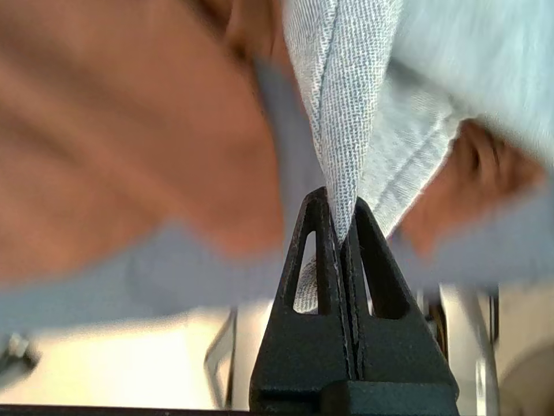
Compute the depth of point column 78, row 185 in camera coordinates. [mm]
240 millimeters
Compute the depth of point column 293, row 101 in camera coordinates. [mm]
255 millimeters
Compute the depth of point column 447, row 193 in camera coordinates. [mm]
270 millimeters
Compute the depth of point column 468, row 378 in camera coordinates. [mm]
716 millimeters
